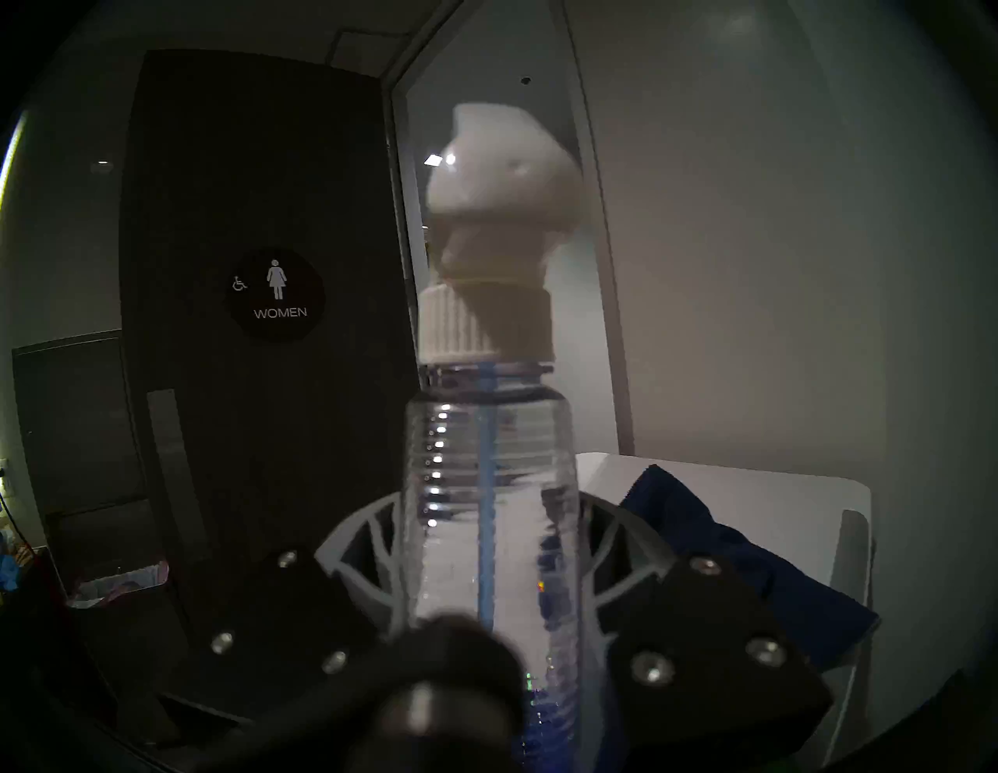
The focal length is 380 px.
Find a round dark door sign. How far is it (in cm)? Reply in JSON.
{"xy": [275, 293], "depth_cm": 111.8}
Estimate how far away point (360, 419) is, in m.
1.292
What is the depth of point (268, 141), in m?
1.089
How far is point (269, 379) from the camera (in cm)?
110.7
